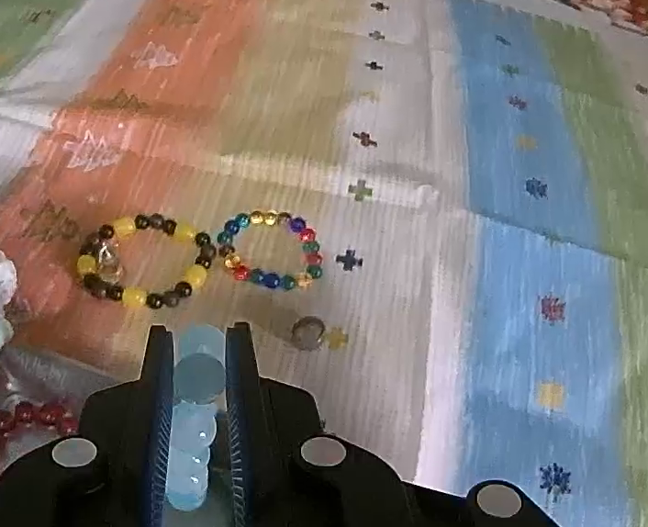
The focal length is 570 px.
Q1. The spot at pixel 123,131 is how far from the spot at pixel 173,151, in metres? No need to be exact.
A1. 0.04m.

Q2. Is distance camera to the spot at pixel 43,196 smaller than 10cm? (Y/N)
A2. N.

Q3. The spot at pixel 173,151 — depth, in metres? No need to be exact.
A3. 0.38m.

